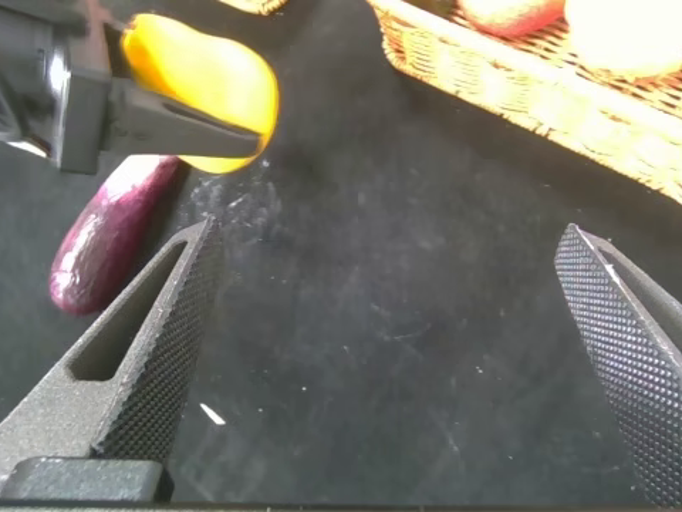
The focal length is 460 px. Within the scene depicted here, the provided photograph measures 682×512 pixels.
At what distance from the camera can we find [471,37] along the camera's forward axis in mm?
230

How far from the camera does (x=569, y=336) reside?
0.252 meters

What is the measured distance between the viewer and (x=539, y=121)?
0.266 m

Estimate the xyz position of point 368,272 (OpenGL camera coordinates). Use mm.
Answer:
(18, -11, -298)

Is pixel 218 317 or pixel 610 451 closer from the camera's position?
pixel 610 451

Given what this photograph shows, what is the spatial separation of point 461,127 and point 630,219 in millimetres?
113

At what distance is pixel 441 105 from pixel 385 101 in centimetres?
3.8

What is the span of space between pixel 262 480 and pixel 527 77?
0.926 feet

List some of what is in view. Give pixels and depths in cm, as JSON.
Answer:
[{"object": "eggplant", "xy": [103, 243], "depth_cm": 33.1}, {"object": "held pear", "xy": [209, 86], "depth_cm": 24.4}]

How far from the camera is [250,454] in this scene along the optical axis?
30.2 centimetres

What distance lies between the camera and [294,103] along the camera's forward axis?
1.112 feet

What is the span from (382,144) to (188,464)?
0.254 meters

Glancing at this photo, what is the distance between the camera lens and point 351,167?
1.033 ft

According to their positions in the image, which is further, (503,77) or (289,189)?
(289,189)

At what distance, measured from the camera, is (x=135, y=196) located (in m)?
0.335

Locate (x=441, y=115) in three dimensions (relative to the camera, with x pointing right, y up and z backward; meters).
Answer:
(0.066, 0.091, -0.300)

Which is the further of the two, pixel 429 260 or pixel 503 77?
pixel 429 260

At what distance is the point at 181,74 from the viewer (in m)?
0.239
